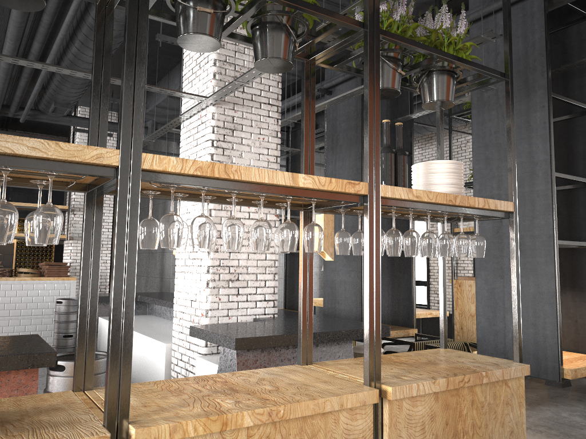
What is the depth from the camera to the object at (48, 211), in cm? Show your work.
Edges: (47, 175), (36, 240)
Actual span across the view ≈ 24.4 cm
Span in pixels = √((47 − 36)² + (240 − 175)²) = 66 px
Focal length ≈ 510 px
Depth = focal length × actual span / span in pixels = 510 × 24.4 / 66 = 188.5 cm
